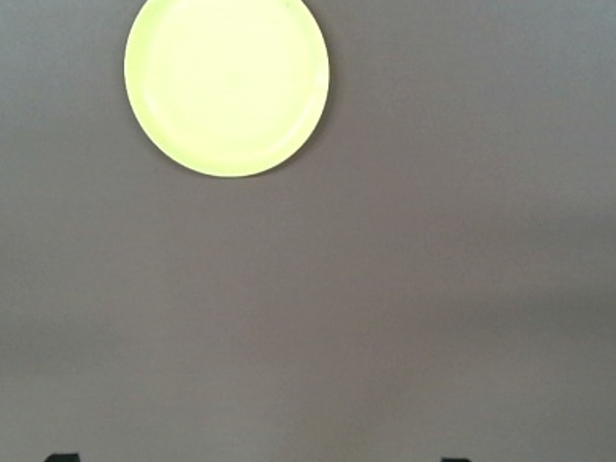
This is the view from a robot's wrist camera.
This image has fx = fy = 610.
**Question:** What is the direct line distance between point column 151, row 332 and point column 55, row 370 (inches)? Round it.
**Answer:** Around 5 inches.

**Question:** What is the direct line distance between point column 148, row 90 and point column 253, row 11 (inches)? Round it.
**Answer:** Around 5 inches.

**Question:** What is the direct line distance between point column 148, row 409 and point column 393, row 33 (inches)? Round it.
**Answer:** Around 18 inches.

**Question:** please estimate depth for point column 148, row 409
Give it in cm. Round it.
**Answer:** Around 66 centimeters.

